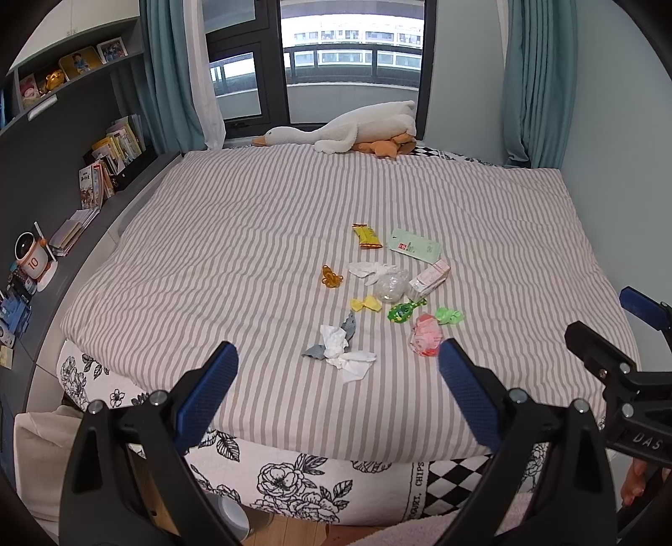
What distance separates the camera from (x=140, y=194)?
88.1 centimetres

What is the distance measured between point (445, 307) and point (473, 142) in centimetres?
104.2

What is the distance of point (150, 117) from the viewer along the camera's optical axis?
3.165 feet

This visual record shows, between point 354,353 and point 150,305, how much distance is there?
20.88 inches

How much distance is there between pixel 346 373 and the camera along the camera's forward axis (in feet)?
1.469

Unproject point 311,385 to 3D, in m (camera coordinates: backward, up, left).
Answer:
(-0.435, -0.204, 0.047)

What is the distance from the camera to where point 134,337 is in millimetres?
476

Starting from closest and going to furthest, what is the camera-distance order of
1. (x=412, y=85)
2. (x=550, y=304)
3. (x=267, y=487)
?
(x=267, y=487) → (x=550, y=304) → (x=412, y=85)

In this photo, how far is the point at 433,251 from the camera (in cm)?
67.1

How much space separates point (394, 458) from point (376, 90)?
1.495 metres

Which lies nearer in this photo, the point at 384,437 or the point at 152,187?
the point at 384,437

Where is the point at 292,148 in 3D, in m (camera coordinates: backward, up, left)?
(-1.005, 0.533, 0.194)

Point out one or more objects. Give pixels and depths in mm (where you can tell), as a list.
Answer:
- plush goose (349, 128): 956 mm
- grey wrapper (349, 326)
- bed (261, 235): 729 mm

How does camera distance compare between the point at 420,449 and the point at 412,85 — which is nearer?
the point at 420,449

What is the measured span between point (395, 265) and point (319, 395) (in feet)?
1.231

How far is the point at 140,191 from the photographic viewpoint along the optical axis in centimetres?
89.1

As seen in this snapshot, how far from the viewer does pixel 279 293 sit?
0.603 metres

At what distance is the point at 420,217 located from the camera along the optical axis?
2.515ft
